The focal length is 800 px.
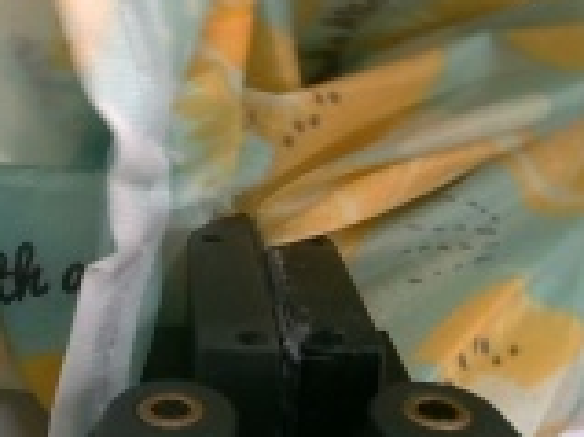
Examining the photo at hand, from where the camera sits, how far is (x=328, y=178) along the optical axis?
0.357 feet

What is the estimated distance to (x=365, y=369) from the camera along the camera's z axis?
8.0 cm

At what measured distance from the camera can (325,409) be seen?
80mm

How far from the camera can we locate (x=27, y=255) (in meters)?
0.080

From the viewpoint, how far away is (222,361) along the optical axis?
77 millimetres
